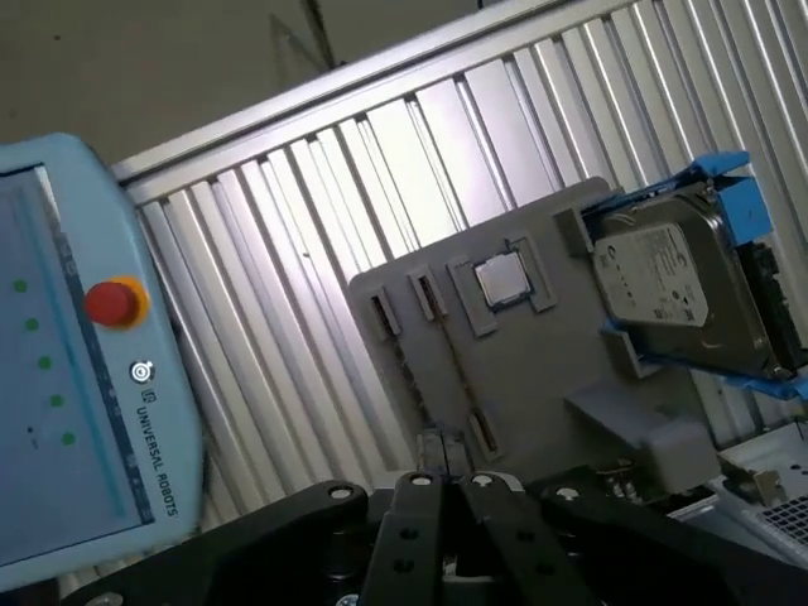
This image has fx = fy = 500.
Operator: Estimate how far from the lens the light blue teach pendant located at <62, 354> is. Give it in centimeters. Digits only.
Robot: 34.3
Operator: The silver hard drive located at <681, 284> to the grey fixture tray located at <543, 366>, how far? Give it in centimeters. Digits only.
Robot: 12.8
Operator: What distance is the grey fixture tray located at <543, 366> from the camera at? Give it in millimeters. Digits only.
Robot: 373
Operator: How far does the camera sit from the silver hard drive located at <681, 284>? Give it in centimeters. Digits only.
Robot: 26.8
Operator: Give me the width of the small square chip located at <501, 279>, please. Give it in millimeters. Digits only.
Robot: 32
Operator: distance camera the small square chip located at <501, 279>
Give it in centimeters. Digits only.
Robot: 35.8
